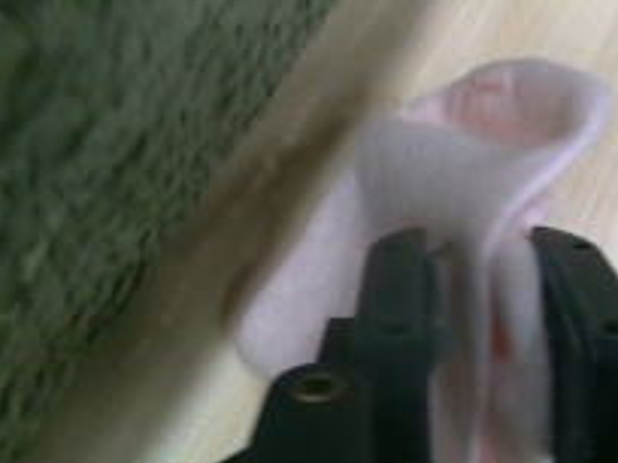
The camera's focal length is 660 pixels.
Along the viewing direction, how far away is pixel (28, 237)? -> approximately 8.2 cm
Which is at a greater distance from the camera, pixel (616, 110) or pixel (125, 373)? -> pixel (616, 110)
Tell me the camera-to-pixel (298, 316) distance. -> approximately 15.2 cm
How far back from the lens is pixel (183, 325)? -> approximately 16.1 cm
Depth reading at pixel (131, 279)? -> approximately 15.0 cm
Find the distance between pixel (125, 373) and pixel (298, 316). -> approximately 4.2 cm
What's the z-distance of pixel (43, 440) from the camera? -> approximately 15.5 cm
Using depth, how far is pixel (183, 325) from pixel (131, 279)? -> approximately 1.8 cm
